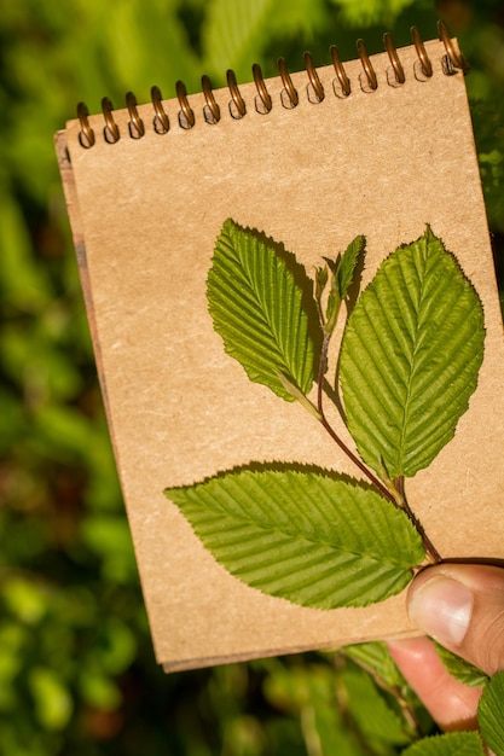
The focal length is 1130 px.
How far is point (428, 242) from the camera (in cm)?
28.4
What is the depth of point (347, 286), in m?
0.28
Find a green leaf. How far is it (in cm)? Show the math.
Position in the image: (303, 535)
Opposite edges: (168, 496), (420, 562)
Span in the image = √((420 − 168)² + (562 − 496)²) = 260 px
True span ≈ 6.6 cm
Distance = focal length × true span ÷ span in the image = 1130 × 6.6 ÷ 260 = 28.7 cm
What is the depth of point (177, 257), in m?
0.30
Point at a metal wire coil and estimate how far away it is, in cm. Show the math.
Position in the image: (262, 89)
Opposite edges: (81, 129), (462, 53)
Span in the image = √((462 − 81)² + (129 − 53)²) = 389 px
True span ≈ 9.8 cm
Distance = focal length × true span ÷ span in the image = 1130 × 9.8 ÷ 389 = 28.5 cm
